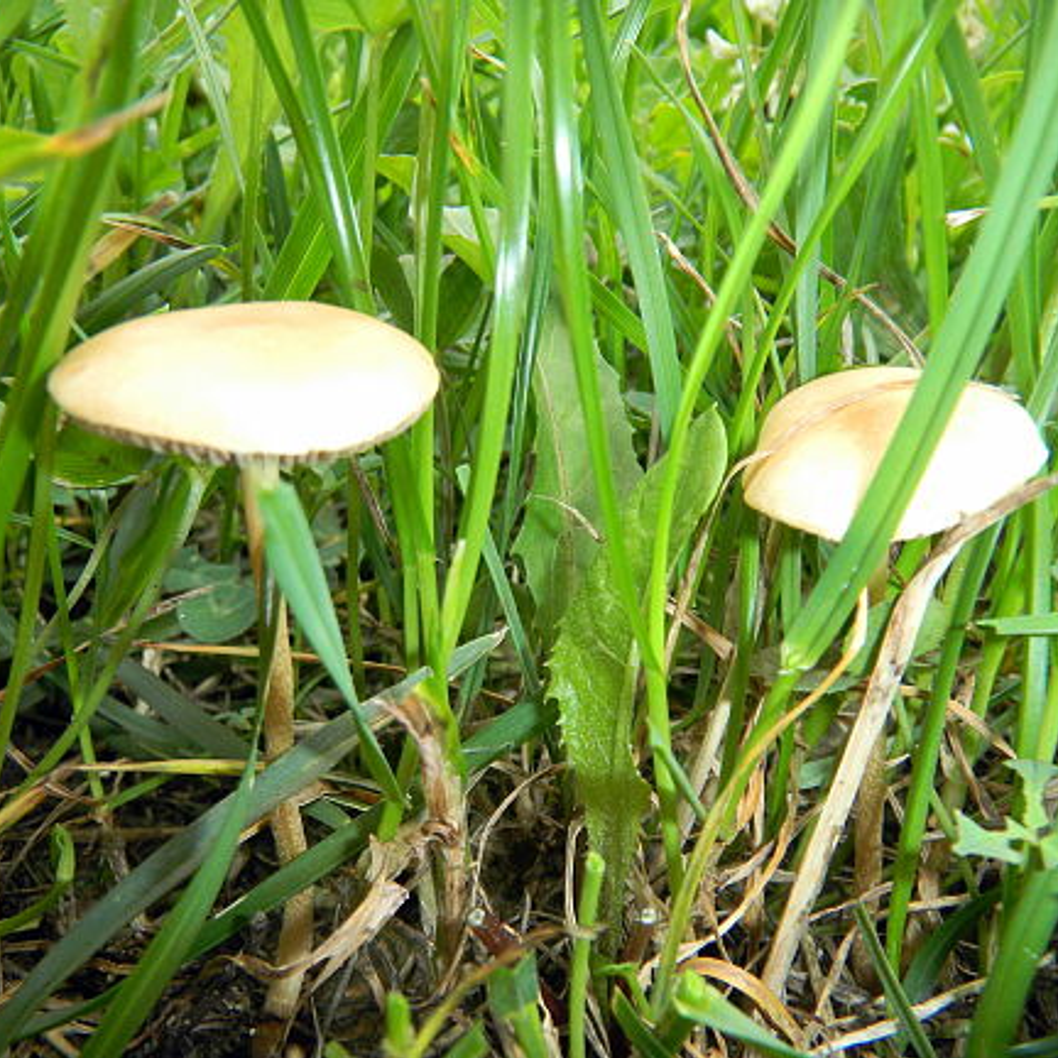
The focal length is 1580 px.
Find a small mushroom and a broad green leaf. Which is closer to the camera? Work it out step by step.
Small mushroom: at (255, 429), depth ≈ 11.6 cm
Broad green leaf: at (611, 655), depth ≈ 14.5 cm
Comparison: 11.6 < 14.5
Closer to the camera: small mushroom
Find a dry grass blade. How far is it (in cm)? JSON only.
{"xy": [875, 721], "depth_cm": 13.9}
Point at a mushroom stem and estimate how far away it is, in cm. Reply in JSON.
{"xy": [280, 740], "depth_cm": 15.1}
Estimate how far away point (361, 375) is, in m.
0.121
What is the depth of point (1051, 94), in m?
0.114
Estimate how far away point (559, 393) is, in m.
0.156
